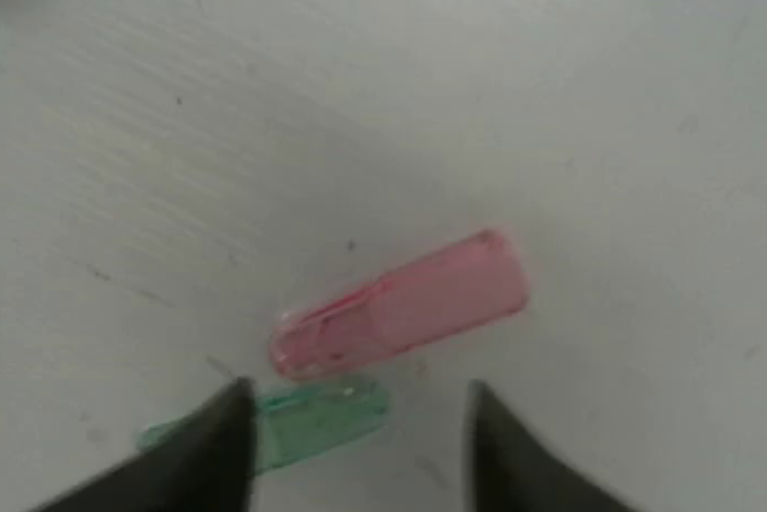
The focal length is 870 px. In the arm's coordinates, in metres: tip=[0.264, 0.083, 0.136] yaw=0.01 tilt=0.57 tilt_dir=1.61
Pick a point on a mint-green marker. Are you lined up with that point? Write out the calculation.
Mint-green marker: pixel (315, 417)
Spot straight below the gripper: (386, 227)
Gap right in the image: about -0.023 m
Gap up in the image: about -0.063 m
Image right, in the arm's axes = (cos(yaw), sin(yaw)) = (cos(0.01), sin(0.01)) = (1.000, 0.010)
Image up, in the arm's axes = (-sin(yaw), cos(yaw)) = (-0.010, 1.000)
Move = gap right * image right + gap up * image up = -0.023 * (1.000, 0.010) + (-0.063) * (-0.010, 1.000) = (-0.022, -0.063) m
Goal = tip + move = (0.264, 0.083) + (-0.022, -0.063) = (0.242, 0.020) m
Length of the move = sqrt((-0.022)^2 + (-0.063)^2) = 0.067 m
Lined up (within 0.02 m)? 0.067 >= 0.02, so no
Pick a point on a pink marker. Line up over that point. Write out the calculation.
Pink marker: pixel (468, 284)
Spot straight below the gripper: (386, 227)
Gap right in the image: about 0.026 m
Gap up in the image: about -0.016 m
Image right, in the arm's axes = (cos(yaw), sin(yaw)) = (cos(0.01), sin(0.01)) = (1.000, 0.010)
Image up, in the arm's axes = (-sin(yaw), cos(yaw)) = (-0.010, 1.000)
Move = gap right * image right + gap up * image up = 0.026 * (1.000, 0.010) + (-0.016) * (-0.010, 1.000) = (0.026, -0.016) m
Goal = tip + move = (0.264, 0.083) + (0.026, -0.016) = (0.290, 0.067) m
Length of the move = sqrt(0.026^2 + (-0.016)^2) = 0.031 m
Lined up before the move (within 0.02 m)? 0.031 >= 0.02, so no
